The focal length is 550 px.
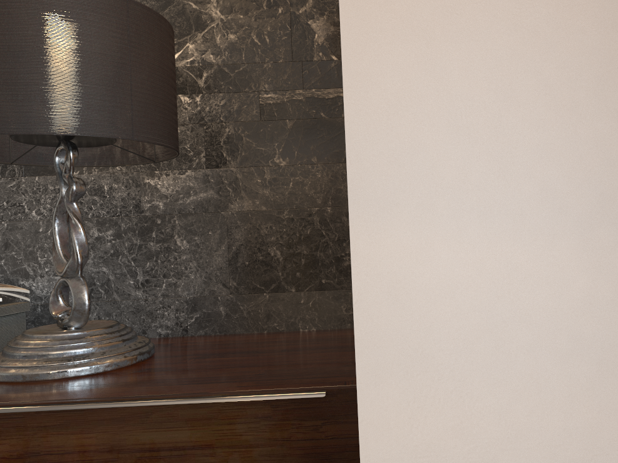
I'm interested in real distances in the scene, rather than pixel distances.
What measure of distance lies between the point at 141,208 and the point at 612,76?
150 centimetres

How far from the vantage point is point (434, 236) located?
0.88m

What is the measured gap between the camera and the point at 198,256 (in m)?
1.90

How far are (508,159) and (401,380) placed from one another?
402 millimetres

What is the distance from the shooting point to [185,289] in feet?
6.24

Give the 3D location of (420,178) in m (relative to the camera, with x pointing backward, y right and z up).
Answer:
(-0.88, 0.18, 0.09)

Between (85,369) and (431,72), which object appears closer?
(431,72)

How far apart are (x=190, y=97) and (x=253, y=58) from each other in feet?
0.82

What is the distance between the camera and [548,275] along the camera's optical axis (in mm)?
879

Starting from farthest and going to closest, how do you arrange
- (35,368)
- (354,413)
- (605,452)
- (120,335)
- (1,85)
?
(120,335) > (35,368) > (1,85) > (354,413) > (605,452)

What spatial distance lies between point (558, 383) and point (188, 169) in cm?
138

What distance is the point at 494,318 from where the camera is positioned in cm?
88

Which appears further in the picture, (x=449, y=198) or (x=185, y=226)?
(x=185, y=226)

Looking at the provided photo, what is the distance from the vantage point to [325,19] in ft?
6.10

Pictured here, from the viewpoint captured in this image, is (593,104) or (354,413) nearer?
(593,104)

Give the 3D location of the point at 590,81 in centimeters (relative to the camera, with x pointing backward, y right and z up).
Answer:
(-88, 47, 25)

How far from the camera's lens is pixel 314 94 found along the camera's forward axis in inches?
73.2

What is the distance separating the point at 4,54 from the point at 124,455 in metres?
0.91

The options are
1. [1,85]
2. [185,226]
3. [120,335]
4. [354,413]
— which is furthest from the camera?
[185,226]

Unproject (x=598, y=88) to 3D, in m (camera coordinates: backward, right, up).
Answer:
(-0.88, 0.49, 0.24)

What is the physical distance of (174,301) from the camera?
1904 mm

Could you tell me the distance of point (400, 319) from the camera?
88 centimetres

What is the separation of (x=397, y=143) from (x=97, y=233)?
53.3 inches
